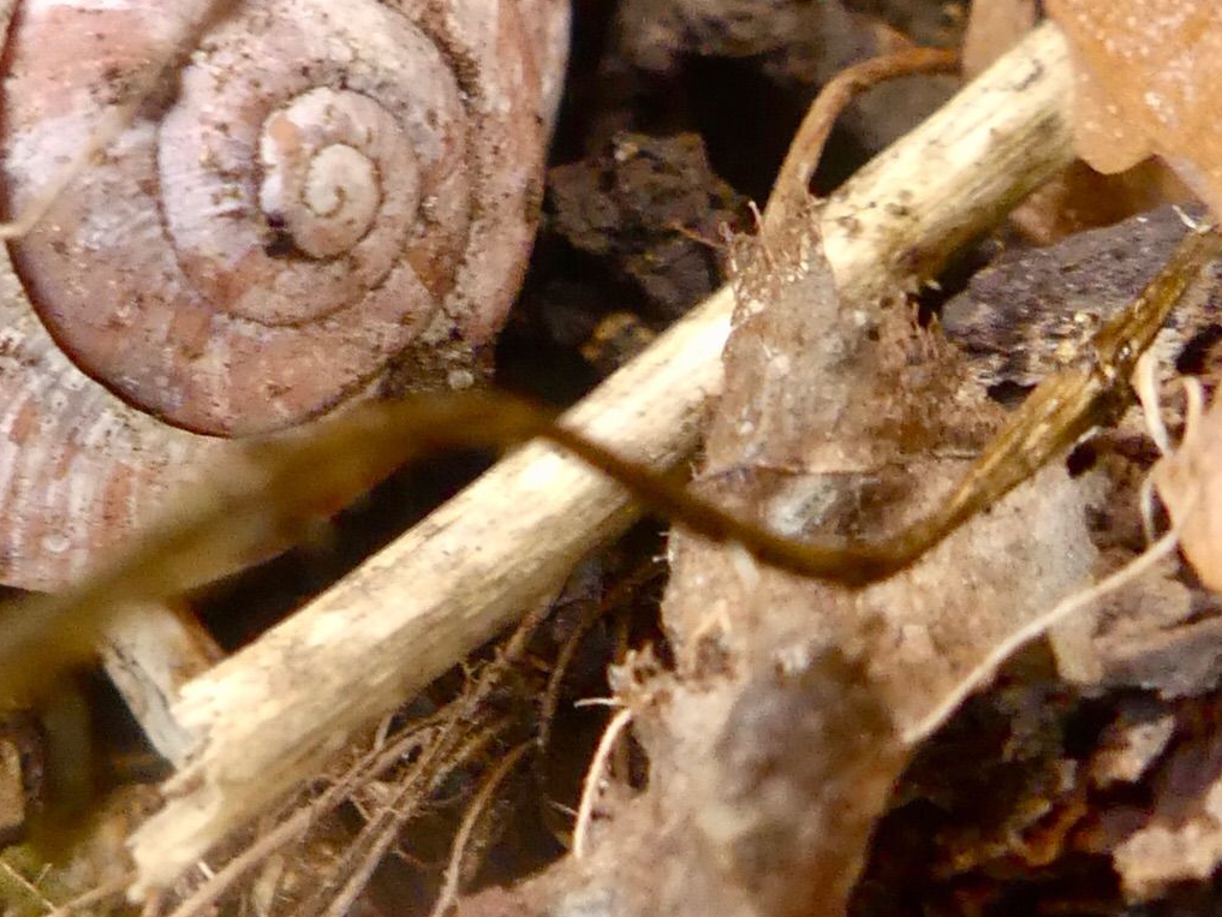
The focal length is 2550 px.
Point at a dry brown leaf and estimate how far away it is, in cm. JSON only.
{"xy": [693, 912], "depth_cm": 4.4}
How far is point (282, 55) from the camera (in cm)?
5.1
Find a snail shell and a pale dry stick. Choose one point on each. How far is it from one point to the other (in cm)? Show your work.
Snail shell: pixel (88, 66), depth ≈ 5.1 cm
Pale dry stick: pixel (559, 494), depth ≈ 5.1 cm
Offset in the image plane ≈ 1.3 cm
Depth offset = 5.1 - 5.1 = 0.0 cm
Total distance = √(offset in the image plane² + depth offset²) = √(1.3² + 0.0²) = 1.3 cm
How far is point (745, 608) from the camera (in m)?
0.05
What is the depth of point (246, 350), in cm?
5.3
